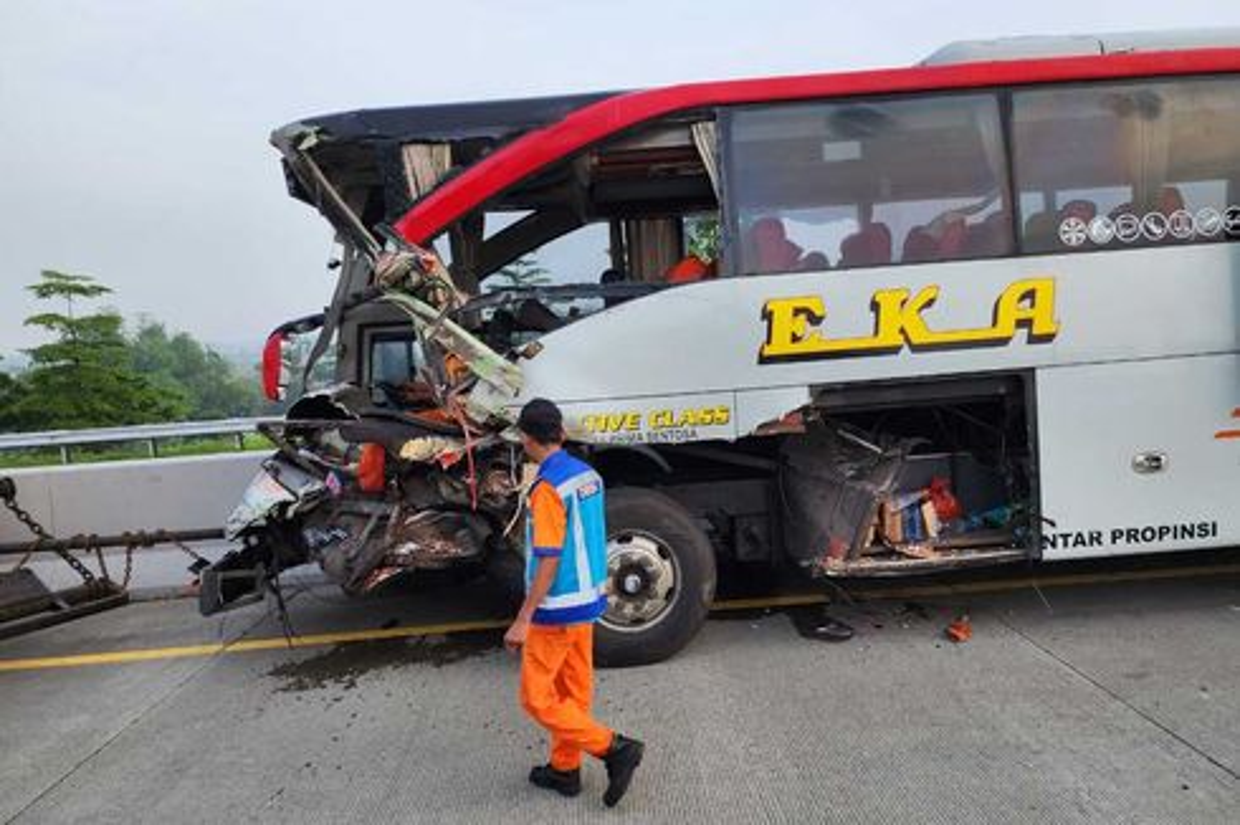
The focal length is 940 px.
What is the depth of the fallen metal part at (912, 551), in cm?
514.1
